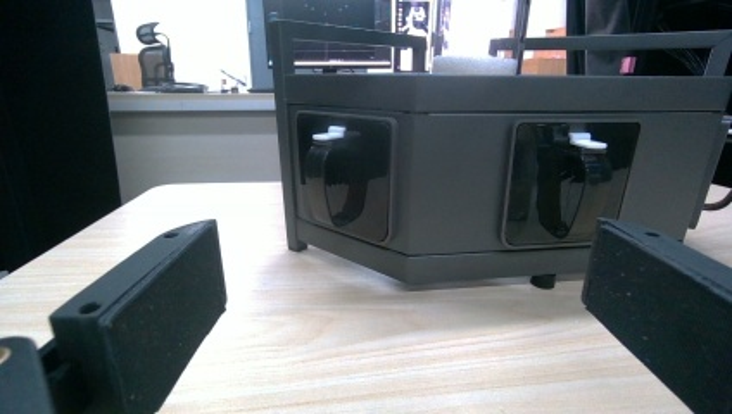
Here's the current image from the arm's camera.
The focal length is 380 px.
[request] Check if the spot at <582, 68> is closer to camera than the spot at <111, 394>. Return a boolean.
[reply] False
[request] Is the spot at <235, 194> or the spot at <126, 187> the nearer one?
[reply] The spot at <235, 194>.
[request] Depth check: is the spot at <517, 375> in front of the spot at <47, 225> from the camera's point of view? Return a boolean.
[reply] True
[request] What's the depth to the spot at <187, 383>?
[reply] 15.5 cm.
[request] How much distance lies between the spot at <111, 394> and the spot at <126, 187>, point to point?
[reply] 177.3 cm.
